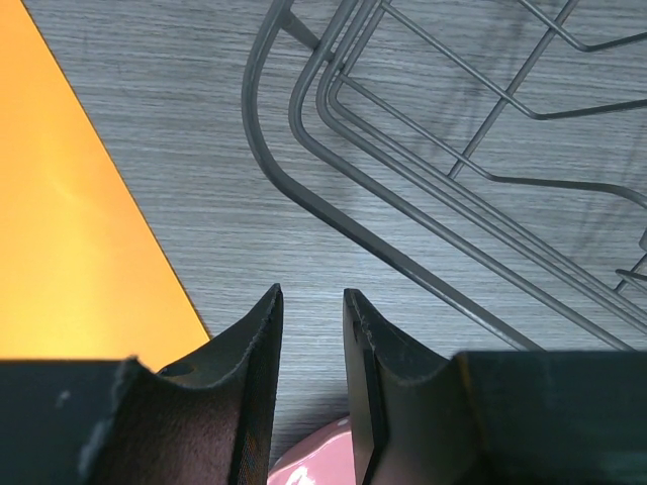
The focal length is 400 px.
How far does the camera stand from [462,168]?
0.20 meters

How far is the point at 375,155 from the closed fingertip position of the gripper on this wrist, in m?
0.08

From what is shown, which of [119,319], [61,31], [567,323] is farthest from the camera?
[567,323]

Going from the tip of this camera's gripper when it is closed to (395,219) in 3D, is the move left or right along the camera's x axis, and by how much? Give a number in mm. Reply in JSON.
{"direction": "right", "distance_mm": 40}

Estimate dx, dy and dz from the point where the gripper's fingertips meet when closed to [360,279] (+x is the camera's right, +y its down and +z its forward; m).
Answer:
(0.023, 0.000, 0.064)

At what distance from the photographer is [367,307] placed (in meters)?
0.12

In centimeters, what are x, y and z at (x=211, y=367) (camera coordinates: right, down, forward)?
(-2.1, 2.3, 7.4)

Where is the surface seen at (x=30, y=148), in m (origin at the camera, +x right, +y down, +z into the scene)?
(-0.134, -0.044, 0.179)

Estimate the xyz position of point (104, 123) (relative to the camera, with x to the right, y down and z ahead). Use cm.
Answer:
(-10.0, -5.5, 17.9)

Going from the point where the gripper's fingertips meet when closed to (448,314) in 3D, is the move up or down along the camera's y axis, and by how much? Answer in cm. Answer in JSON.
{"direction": "down", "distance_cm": 2.1}

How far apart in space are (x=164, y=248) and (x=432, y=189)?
138 millimetres

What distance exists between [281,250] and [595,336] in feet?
0.64

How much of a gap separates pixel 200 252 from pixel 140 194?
40mm

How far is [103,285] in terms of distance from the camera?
0.20 m

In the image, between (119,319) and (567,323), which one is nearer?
(119,319)

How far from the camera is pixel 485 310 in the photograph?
0.734ft

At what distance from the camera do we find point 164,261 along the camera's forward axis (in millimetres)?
202

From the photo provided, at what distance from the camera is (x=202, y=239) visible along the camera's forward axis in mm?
200

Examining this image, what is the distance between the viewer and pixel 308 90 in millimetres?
179

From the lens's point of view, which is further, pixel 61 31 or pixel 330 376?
pixel 330 376

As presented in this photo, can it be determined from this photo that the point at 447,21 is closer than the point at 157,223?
Yes

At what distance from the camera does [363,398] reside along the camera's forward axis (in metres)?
0.08

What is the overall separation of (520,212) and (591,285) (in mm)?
66

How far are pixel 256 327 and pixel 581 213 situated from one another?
19.0cm

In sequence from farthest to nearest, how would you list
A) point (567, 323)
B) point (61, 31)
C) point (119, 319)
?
point (567, 323), point (119, 319), point (61, 31)

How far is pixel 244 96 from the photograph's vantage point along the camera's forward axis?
0.18 meters

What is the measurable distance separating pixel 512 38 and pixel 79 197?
213mm
